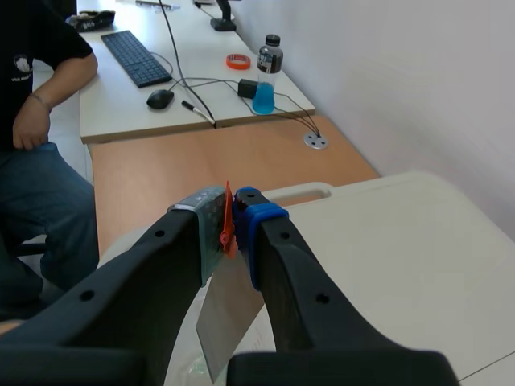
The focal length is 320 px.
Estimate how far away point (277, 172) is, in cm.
80.5
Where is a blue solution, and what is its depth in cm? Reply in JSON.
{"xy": [263, 104], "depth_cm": 94.8}
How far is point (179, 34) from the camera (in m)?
1.27
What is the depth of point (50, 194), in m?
0.89
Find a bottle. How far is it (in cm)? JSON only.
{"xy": [270, 56], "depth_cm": 83.1}
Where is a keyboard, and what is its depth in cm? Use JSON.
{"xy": [146, 71], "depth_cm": 101.3}
